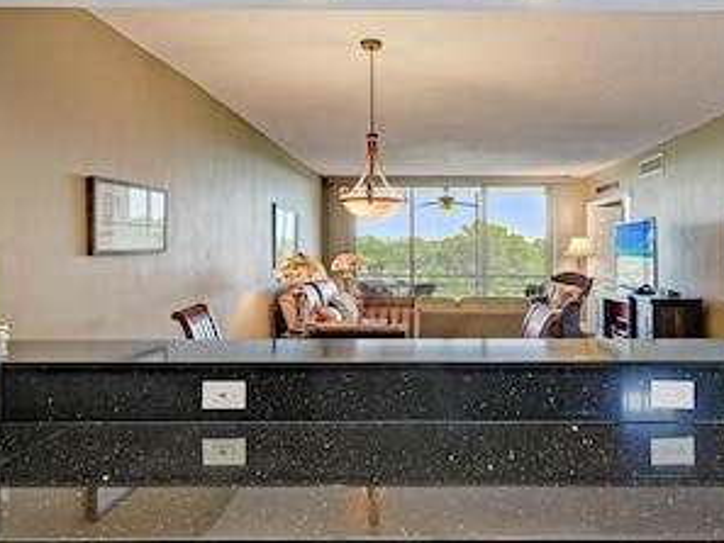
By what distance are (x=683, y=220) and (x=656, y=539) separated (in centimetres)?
578

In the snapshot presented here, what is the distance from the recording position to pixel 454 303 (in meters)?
7.03

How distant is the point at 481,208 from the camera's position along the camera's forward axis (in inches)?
423

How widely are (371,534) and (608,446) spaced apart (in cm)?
76

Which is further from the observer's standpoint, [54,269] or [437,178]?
[437,178]

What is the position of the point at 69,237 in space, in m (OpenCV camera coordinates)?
(-1.26, -0.16, 3.20)

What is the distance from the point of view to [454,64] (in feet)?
13.5

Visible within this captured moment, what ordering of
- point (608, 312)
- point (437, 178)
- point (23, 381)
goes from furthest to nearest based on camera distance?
point (437, 178) → point (608, 312) → point (23, 381)

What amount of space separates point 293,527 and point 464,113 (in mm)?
4656

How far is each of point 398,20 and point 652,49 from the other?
58.5 inches

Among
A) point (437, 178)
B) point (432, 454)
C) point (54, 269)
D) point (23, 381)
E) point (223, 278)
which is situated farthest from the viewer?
point (437, 178)

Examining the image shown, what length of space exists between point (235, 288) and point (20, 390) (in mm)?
3621

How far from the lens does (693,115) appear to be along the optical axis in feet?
17.8

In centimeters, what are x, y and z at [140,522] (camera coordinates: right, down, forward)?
(-42, 48, 141)

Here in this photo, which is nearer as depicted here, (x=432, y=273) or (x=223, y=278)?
(x=223, y=278)

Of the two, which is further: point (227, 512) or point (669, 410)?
point (669, 410)

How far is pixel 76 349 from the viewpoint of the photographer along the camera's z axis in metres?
2.32

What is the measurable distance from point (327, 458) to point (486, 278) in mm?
9300

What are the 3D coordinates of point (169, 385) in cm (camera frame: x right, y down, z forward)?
(-53, 32, 206)

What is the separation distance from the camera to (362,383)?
78.3 inches

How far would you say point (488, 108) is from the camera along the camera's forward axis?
532 cm

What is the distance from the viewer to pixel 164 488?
5.22ft

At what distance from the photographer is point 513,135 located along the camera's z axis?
21.2ft
